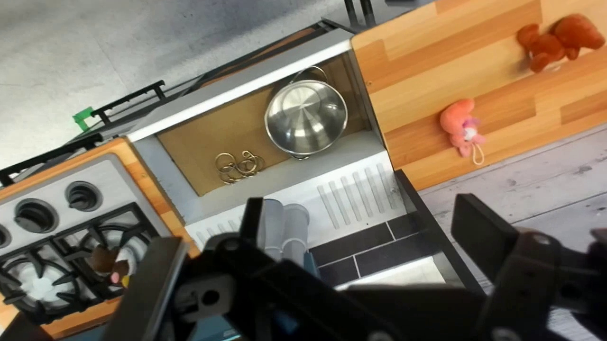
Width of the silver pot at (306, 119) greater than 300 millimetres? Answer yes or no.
no
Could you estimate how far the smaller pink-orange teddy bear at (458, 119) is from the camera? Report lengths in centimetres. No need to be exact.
about 45 centimetres
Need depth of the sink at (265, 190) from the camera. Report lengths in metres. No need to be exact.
about 0.53 metres
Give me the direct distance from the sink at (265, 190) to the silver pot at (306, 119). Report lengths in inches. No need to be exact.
about 5 inches
